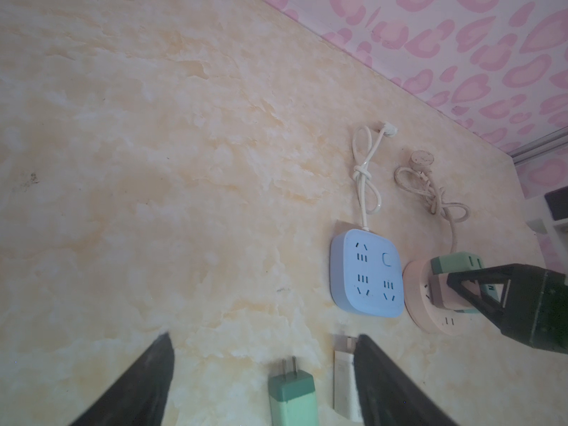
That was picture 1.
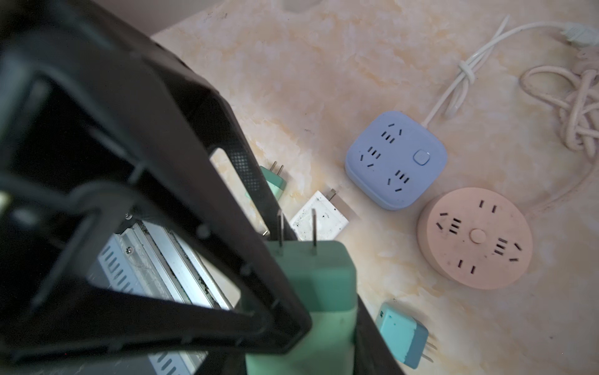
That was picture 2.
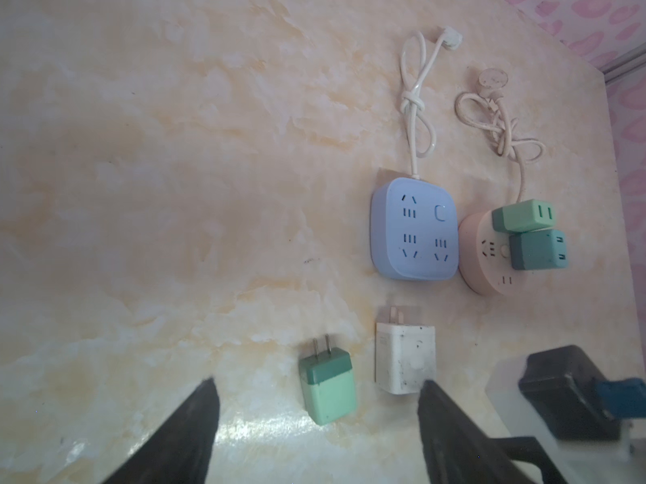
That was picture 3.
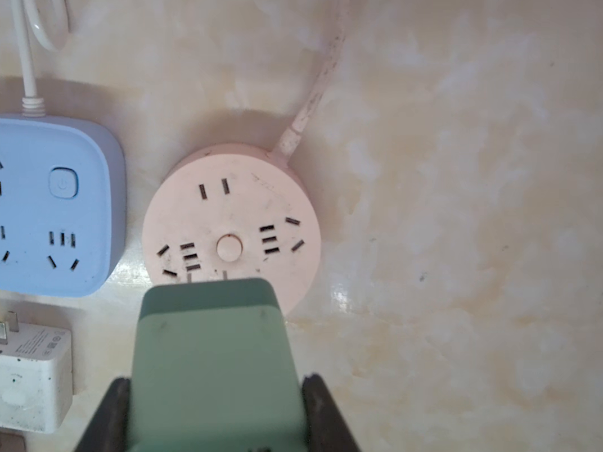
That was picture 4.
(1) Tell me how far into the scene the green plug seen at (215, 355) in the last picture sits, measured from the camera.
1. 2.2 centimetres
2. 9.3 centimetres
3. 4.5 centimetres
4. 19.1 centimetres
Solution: 2. 9.3 centimetres
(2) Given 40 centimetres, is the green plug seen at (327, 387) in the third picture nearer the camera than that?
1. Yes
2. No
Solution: 1. Yes
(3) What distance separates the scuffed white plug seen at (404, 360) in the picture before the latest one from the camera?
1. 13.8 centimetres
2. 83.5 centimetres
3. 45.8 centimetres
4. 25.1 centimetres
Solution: 4. 25.1 centimetres
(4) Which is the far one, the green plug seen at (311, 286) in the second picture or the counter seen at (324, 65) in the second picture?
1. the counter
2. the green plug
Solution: 1. the counter
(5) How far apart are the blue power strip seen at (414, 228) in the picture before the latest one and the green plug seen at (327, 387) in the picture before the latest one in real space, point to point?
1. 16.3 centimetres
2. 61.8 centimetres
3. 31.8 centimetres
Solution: 1. 16.3 centimetres
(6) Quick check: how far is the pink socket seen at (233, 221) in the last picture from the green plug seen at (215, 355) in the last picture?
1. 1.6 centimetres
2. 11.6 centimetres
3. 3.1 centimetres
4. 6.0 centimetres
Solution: 2. 11.6 centimetres
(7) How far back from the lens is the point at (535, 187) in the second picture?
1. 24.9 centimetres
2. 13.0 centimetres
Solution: 1. 24.9 centimetres
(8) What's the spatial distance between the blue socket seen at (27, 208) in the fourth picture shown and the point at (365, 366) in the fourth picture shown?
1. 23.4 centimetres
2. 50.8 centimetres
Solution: 1. 23.4 centimetres
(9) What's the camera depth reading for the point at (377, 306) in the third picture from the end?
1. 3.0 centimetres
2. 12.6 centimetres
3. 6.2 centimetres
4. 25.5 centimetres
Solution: 4. 25.5 centimetres
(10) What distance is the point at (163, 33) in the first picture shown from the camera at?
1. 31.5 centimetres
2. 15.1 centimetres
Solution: 1. 31.5 centimetres
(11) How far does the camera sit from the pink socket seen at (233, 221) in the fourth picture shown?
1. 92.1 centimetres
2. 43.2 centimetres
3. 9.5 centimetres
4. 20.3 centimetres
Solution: 4. 20.3 centimetres
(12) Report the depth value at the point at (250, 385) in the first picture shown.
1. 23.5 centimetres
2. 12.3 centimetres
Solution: 1. 23.5 centimetres
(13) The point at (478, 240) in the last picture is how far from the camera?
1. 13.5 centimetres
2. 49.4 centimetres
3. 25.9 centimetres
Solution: 3. 25.9 centimetres
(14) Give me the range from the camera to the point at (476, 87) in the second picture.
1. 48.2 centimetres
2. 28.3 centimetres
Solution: 2. 28.3 centimetres
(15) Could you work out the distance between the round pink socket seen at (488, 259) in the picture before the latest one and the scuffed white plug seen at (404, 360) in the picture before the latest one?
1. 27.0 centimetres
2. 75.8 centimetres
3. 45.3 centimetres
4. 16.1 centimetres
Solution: 4. 16.1 centimetres
